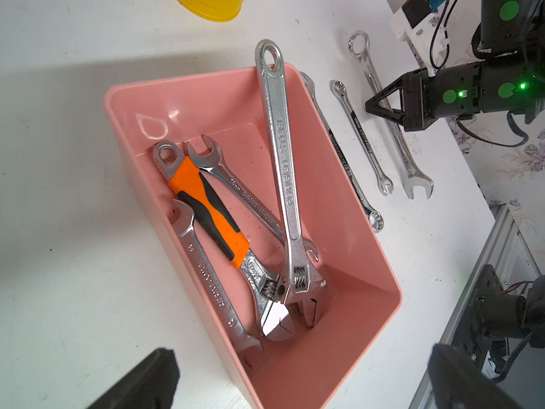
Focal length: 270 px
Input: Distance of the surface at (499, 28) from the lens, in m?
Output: 0.250
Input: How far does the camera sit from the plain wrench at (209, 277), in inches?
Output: 9.4
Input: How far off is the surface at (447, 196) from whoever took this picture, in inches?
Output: 18.7
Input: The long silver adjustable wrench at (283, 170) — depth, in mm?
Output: 245
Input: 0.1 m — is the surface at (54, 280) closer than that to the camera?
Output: No
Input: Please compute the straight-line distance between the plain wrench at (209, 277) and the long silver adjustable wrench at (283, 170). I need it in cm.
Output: 10.9
